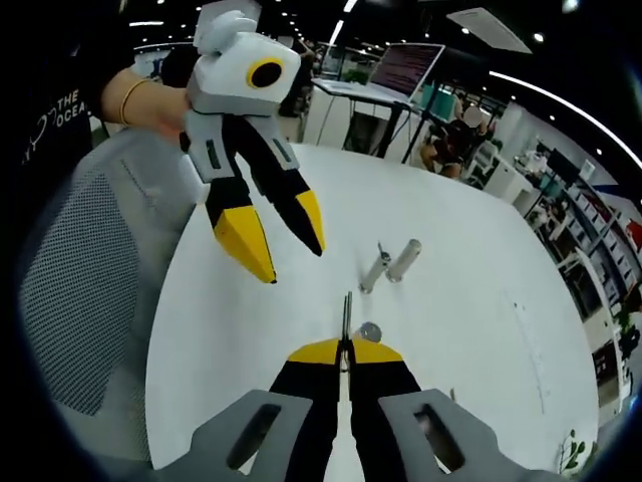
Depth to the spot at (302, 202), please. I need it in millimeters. Roughly 147 millimeters.
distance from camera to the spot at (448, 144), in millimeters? Somewhere near 1844 millimeters.
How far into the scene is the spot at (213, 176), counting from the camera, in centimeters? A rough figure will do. About 10 centimeters from the camera.
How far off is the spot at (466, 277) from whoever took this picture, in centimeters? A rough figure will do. It's 32 centimeters away.
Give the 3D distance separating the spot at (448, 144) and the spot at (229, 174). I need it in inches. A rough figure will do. Approximately 94 inches.
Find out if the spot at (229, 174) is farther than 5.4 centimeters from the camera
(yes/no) yes
